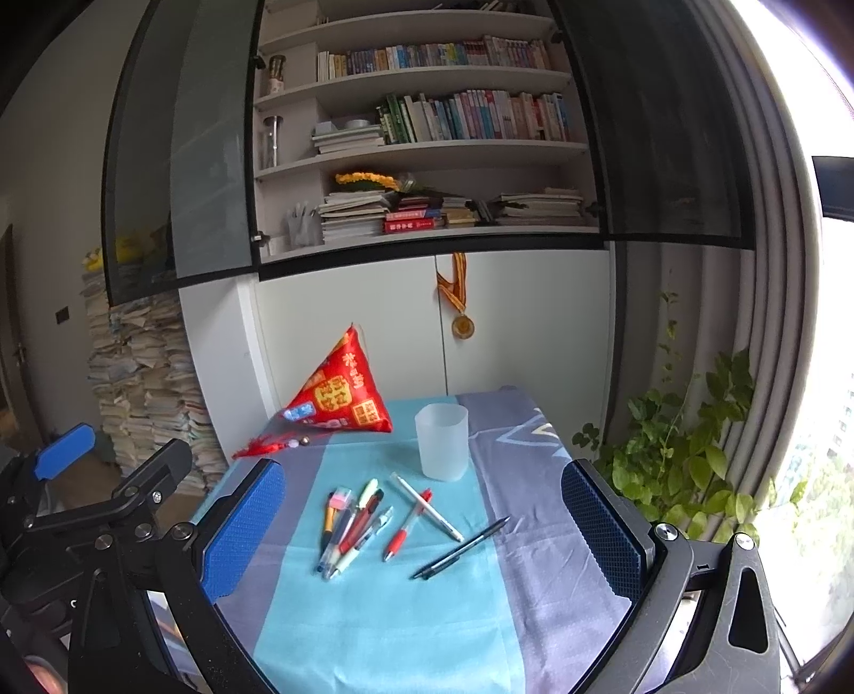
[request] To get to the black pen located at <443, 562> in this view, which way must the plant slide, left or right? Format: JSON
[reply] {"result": "left"}
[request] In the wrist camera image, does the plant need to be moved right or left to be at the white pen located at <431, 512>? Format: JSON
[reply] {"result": "left"}
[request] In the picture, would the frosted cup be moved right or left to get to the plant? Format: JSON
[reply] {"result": "right"}
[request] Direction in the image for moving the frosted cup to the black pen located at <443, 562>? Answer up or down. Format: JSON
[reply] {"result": "down"}
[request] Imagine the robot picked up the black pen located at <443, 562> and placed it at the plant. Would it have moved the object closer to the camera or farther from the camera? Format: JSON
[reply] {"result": "farther"}
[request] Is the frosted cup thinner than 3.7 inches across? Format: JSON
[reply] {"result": true}
